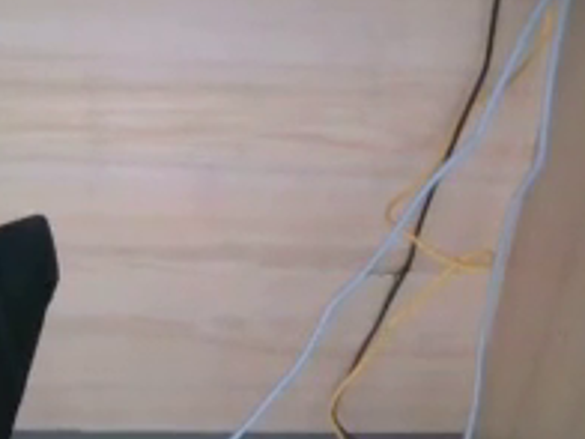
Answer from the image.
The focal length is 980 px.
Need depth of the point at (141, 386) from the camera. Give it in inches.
46.5 in

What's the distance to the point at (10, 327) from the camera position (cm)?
12.1 cm

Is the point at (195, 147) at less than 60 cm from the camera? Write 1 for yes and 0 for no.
0

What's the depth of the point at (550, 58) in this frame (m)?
0.786 m

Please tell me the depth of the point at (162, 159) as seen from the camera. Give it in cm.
95.3 cm

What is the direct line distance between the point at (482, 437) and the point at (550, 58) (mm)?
500 mm

